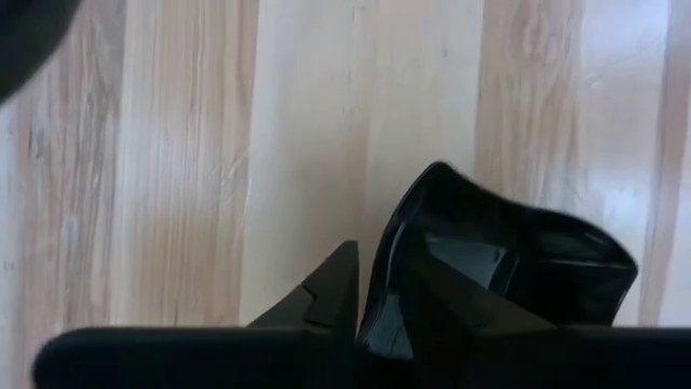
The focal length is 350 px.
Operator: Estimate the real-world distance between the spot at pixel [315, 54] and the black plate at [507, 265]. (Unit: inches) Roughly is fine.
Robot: 4 in
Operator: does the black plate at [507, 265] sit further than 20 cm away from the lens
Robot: no
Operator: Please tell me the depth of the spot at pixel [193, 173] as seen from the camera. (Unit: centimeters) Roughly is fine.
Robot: 12 cm
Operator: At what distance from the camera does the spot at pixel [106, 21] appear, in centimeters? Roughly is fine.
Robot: 11 cm
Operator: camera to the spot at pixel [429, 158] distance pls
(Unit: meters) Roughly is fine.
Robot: 0.14 m
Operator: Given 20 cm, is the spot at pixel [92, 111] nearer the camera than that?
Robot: yes
